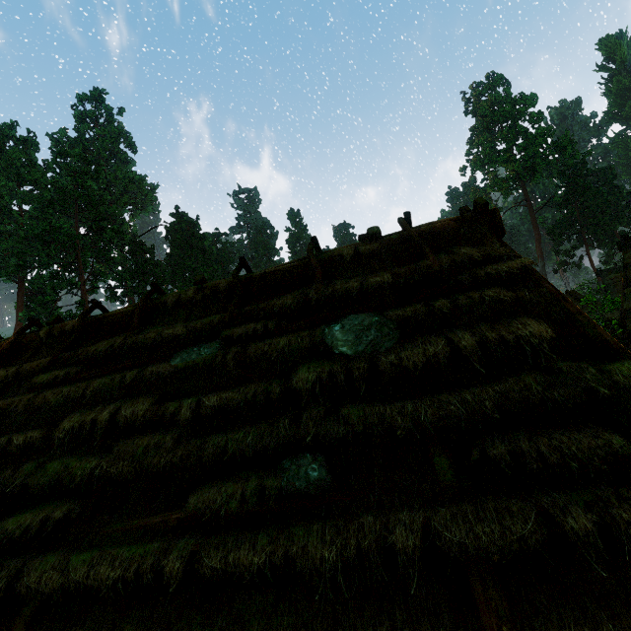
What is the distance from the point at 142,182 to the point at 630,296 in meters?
62.6

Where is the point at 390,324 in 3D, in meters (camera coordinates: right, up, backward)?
(1.04, -0.13, -4.34)

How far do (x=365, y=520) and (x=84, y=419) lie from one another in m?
4.40

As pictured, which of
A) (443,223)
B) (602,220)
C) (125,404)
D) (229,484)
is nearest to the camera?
(229,484)

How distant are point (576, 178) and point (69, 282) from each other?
3216 inches

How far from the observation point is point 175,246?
4725 centimetres

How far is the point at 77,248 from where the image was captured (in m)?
37.3

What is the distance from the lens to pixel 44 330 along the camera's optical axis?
298 inches

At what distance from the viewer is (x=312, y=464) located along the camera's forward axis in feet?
10.4

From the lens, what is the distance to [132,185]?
167 feet

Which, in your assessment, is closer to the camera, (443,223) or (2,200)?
(443,223)

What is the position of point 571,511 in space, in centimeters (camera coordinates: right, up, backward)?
(186, -142, -229)

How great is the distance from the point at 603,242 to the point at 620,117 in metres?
48.1

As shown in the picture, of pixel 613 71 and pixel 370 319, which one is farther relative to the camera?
pixel 613 71

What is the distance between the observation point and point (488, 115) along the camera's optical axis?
211ft

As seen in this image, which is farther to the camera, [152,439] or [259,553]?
[152,439]

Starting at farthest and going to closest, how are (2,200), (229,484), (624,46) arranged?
(624,46)
(2,200)
(229,484)

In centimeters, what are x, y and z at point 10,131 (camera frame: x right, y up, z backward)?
(-4706, 2836, -4866)

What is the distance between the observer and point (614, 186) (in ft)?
190

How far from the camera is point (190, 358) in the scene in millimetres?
5113

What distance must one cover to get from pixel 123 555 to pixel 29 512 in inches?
67.5

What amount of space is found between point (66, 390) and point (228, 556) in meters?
4.53

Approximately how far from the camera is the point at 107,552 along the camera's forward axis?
10.0 ft
